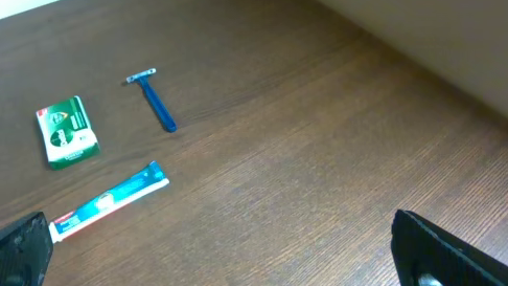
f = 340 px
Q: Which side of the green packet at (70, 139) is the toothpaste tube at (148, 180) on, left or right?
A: right
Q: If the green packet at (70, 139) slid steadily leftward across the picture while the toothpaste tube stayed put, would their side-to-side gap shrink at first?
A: no
